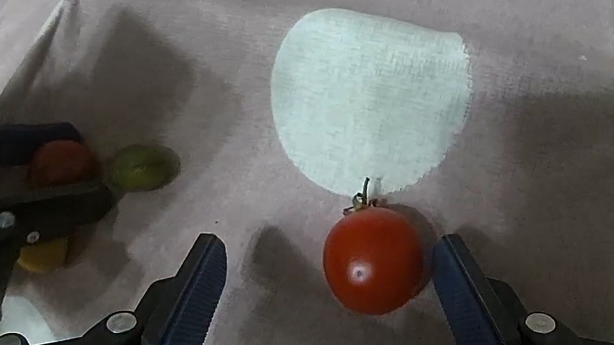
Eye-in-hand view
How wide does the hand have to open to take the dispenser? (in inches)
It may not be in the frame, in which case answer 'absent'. absent
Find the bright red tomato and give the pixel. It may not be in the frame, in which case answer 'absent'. (373,262)
